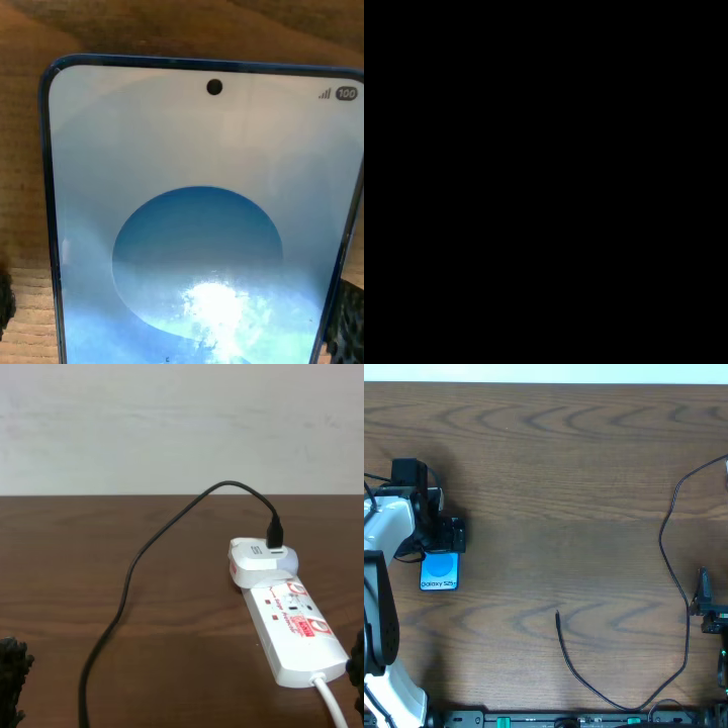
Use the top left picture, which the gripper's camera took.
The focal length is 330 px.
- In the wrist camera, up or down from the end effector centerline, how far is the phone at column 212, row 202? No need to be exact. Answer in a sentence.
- The phone at column 212, row 202 is 3 cm up.
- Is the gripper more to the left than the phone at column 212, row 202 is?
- yes
